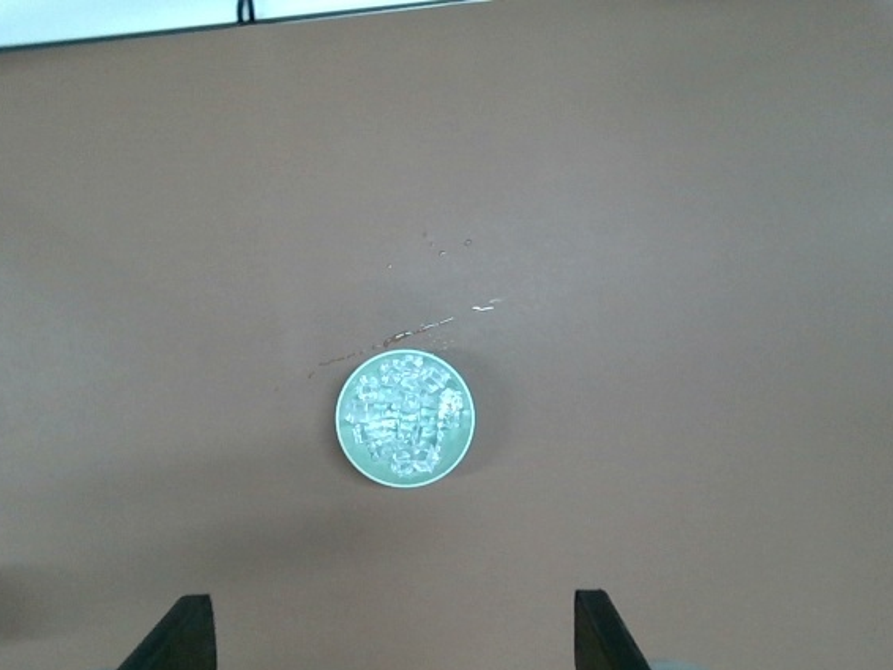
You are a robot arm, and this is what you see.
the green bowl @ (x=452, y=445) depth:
60.9cm
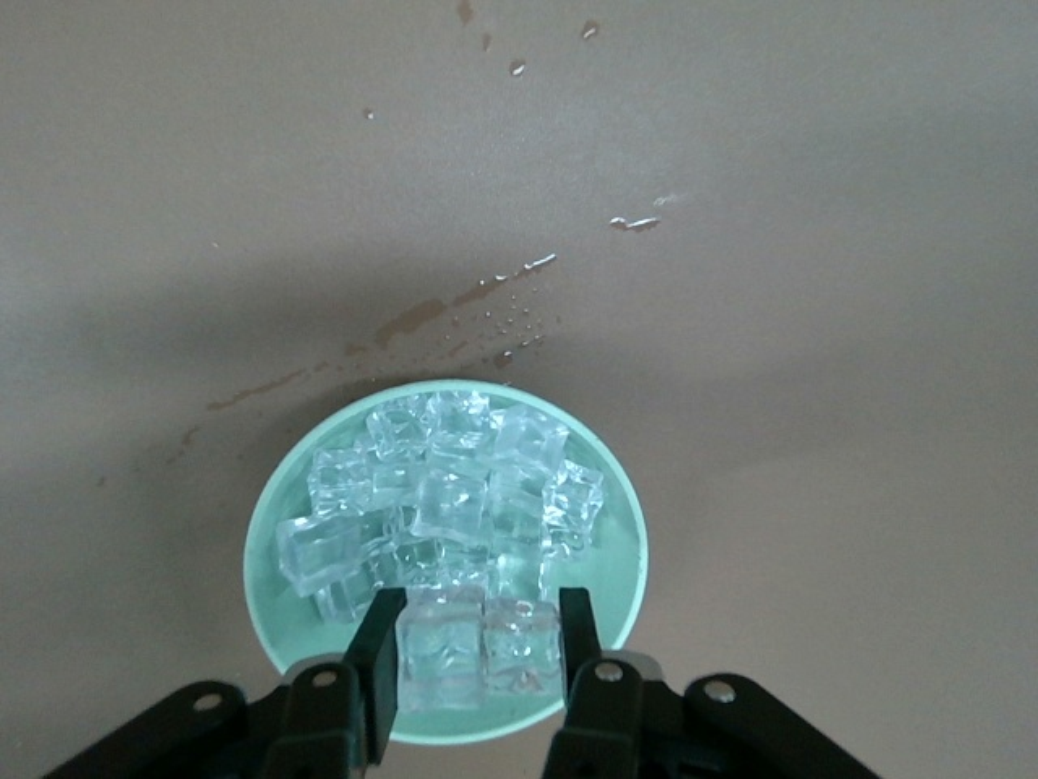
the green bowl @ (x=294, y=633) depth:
22.0cm
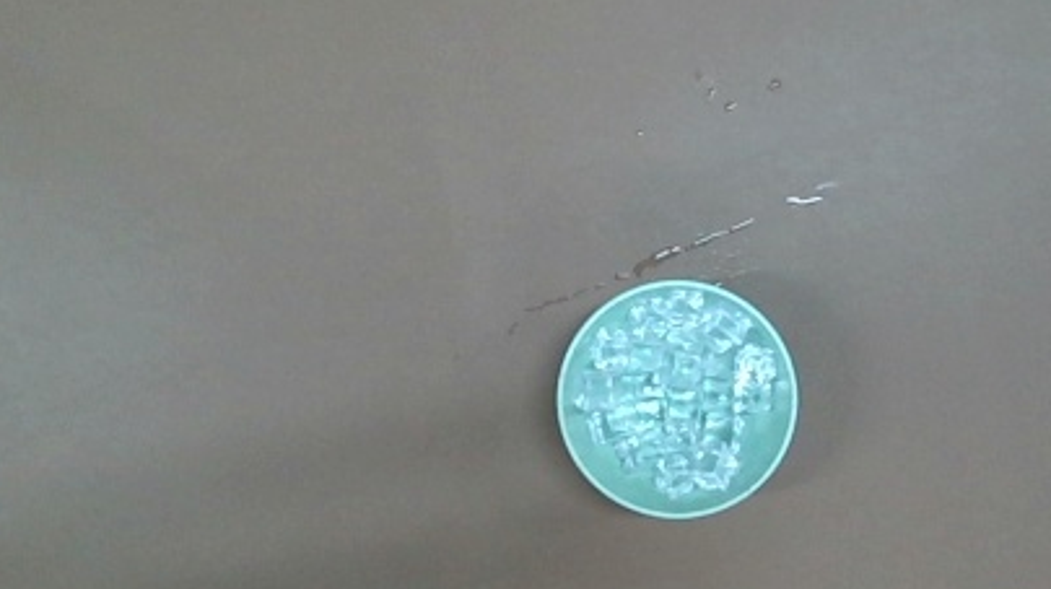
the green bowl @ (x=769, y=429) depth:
57.6cm
